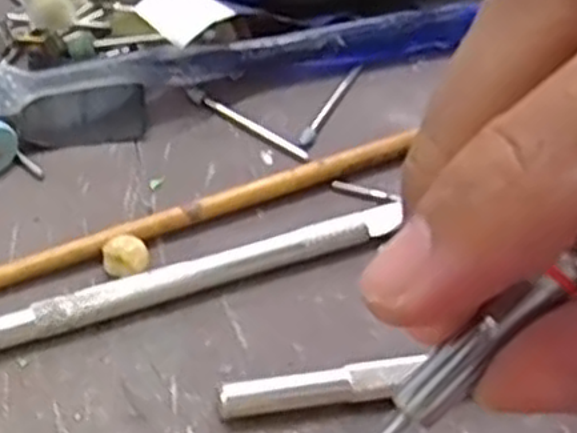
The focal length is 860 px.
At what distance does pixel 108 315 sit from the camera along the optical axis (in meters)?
0.199

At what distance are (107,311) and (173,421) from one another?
0.030 metres

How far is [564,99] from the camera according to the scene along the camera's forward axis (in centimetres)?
9.4

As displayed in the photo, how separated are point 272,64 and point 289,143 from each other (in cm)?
2.9

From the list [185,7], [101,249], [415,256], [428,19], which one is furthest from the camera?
[428,19]

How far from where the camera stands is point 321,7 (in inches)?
10.85

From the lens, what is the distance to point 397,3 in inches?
11.23

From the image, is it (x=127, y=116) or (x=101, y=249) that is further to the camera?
(x=127, y=116)

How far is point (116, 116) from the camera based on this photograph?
240mm

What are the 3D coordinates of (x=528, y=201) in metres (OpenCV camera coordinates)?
(0.024, -0.001, 0.093)

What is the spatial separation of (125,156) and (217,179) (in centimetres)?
2.6

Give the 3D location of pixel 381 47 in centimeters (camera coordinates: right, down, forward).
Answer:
(2.7, -5.2, 27.3)

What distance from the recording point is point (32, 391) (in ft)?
0.614

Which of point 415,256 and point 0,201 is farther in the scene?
point 0,201

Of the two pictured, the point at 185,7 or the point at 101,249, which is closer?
the point at 101,249

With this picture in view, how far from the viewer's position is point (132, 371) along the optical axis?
0.640 ft

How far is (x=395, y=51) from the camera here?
10.85 inches

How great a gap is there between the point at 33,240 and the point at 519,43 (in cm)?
14.2

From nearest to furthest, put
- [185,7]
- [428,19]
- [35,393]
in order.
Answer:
[35,393], [185,7], [428,19]

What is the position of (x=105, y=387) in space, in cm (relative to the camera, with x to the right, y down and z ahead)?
(-4.1, 3.9, 19.1)

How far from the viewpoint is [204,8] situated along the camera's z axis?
0.240m

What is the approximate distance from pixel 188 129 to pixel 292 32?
46 millimetres

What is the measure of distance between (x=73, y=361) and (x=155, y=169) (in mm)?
63
